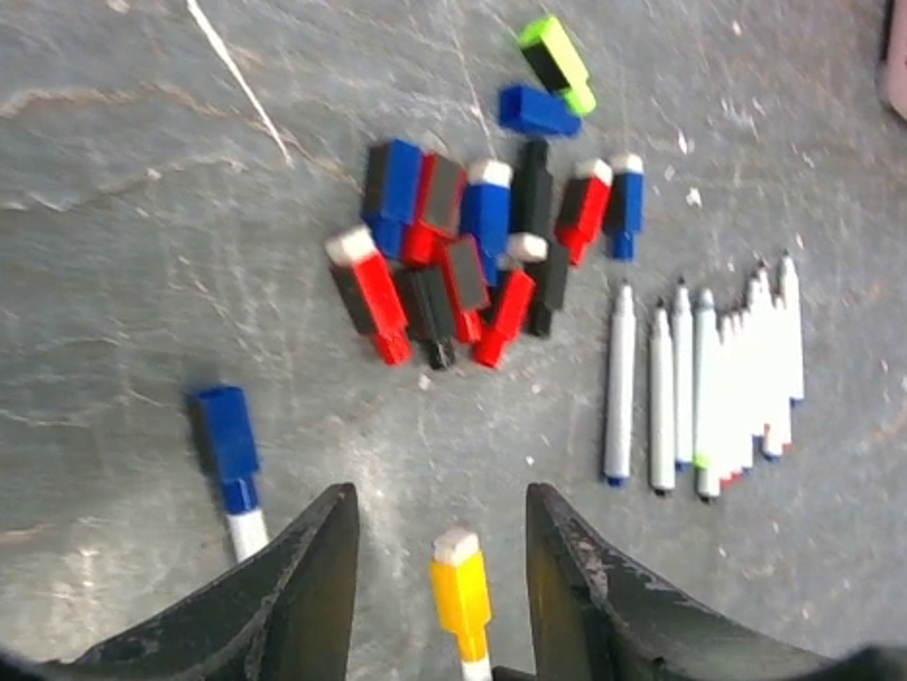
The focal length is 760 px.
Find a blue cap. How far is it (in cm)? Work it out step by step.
Location: (227, 436)
Edge pixels: (215, 387), (240, 514)
Span in pixels = √((240 − 215)² + (514 − 387)²) = 129 px
Real span ≈ 3.4 cm
Distance = focal length × real span ÷ span in pixels = 760 × 3.4 ÷ 129 = 20.0 cm
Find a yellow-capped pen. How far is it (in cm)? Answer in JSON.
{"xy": [459, 567], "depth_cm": 21.6}
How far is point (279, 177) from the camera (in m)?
0.209
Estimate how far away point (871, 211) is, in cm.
48.8
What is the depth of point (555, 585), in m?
0.102
